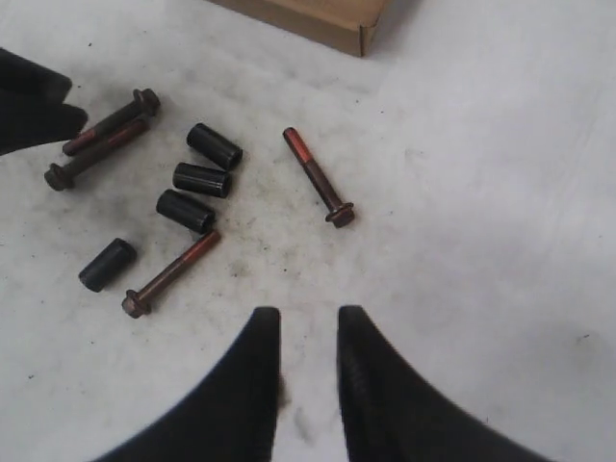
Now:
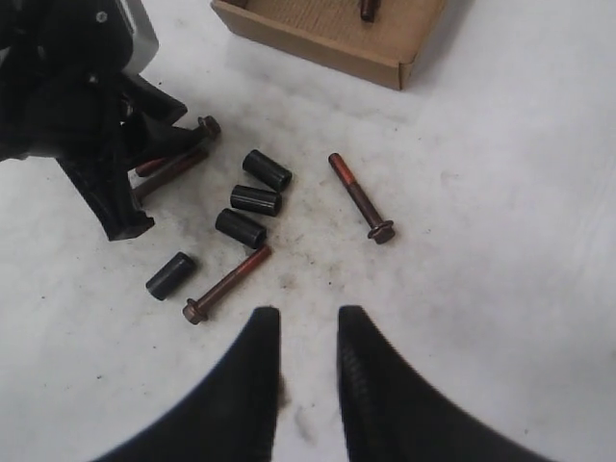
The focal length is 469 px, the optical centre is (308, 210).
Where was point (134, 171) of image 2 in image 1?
[61, 149]
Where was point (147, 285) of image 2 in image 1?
[81, 275]
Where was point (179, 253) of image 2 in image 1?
[116, 240]
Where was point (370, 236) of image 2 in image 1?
[328, 219]
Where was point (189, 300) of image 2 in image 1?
[128, 292]
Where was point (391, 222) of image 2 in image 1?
[351, 204]
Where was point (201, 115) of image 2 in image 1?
[137, 85]
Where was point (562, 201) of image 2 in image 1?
[530, 180]
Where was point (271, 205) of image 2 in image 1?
[220, 185]
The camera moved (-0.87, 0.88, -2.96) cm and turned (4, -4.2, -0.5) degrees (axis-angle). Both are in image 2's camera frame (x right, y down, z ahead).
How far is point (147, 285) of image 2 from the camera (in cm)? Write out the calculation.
Same point in image 1: (81, 275)
Lens distortion: small
Without the rotation = (81, 275) rotated by (-4, 4.2, 0.5) degrees = (119, 304)
Parallax in x = 119 - 147 = -28 px
Pixels from centre = 119 - 308 = -189 px
Depth = (focal length * move right - pixels from centre * move ahead) / parallax = (469 * (-0.87) - (-189) * (-2.96)) / (-28) = (-408.03 - 559.44) / (-28) = -967.47 / (-28) = 34.6 cm
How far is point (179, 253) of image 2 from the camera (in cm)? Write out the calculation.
Same point in image 1: (116, 240)
Lens distortion: small
Without the rotation = (116, 240) rotated by (-4, 4.2, 0.5) degrees = (154, 270)
Parallax in x = 154 - 179 = -25 px
Pixels from centre = 154 - 308 = -154 px
Depth = (focal length * move right - pixels from centre * move ahead) / parallax = (469 * (-0.87) - (-154) * (-2.96)) / (-25) = (-408.03 - 455.84) / (-25) = -863.87 / (-25) = 34.6 cm
